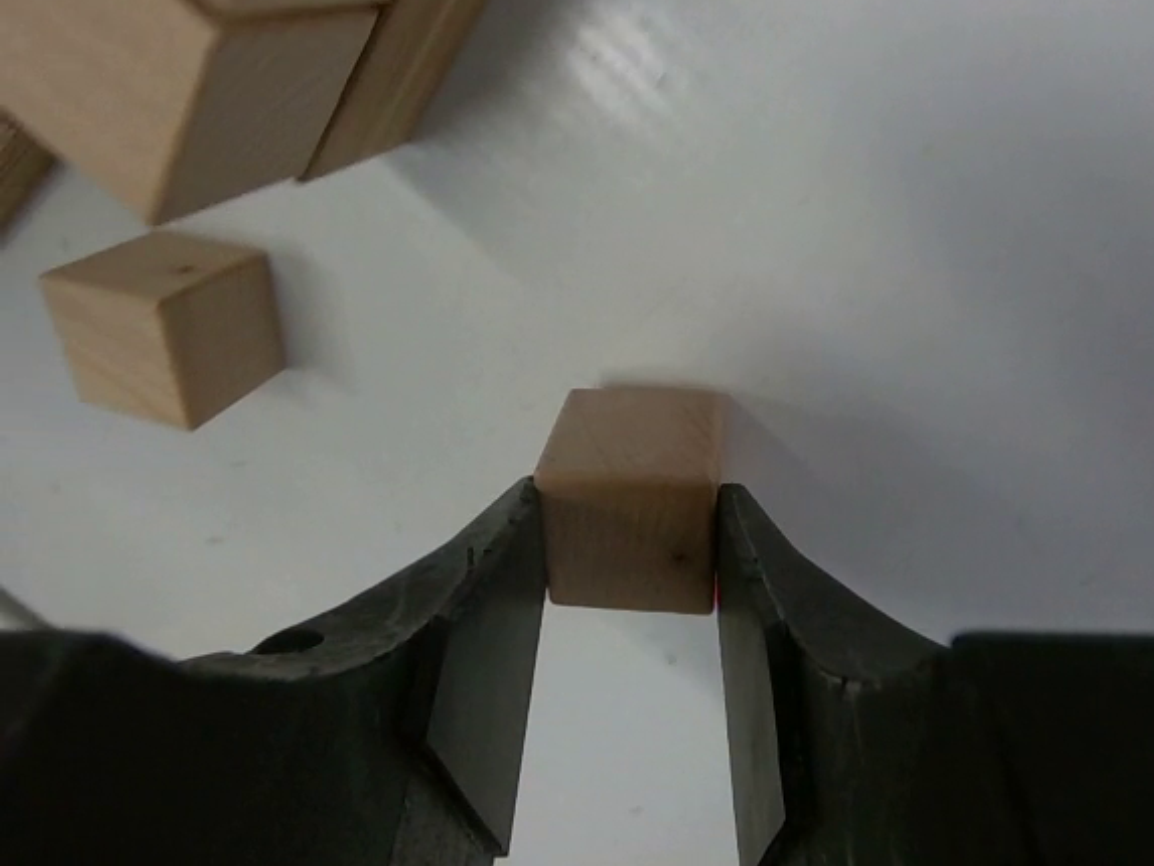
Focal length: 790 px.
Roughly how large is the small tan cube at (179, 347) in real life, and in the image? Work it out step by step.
Real size ≈ 4.2 cm
Edges: (141, 237), (205, 420)
Size in the image = √((205 - 141)² + (420 - 237)²) = 194 px
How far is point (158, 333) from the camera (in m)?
0.15
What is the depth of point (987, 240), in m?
0.13
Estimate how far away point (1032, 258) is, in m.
0.12
